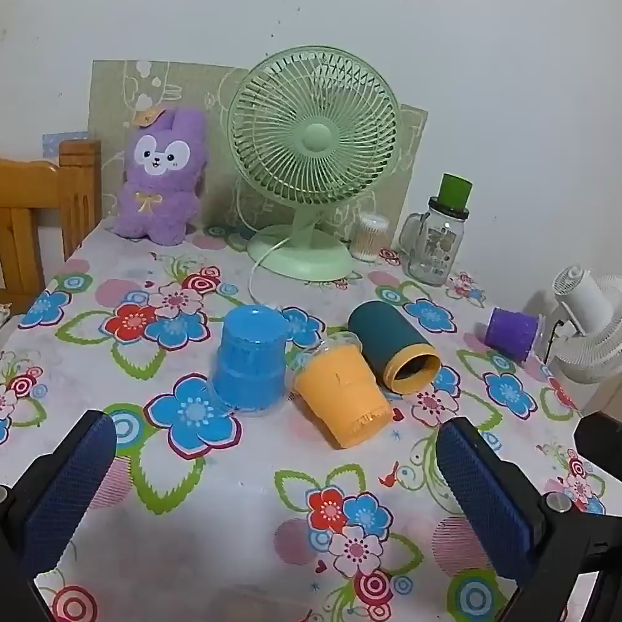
Question: which is bigger, the purple plush toy @ (166,154) or the blue cup @ (249,367), in real life?
Answer: the purple plush toy

Question: Moving the blue cup @ (249,367) so it sits at the purple plush toy @ (166,154): farther from the camera, or closer to the camera?
Answer: farther

Question: Give the horizontal direction the purple plush toy @ (166,154) has to move in to be centred in the image.
Answer: right

Question: Horizontal position check: is the green fan @ (312,117) right or left of the purple plush toy @ (166,154) in the image?
Answer: right

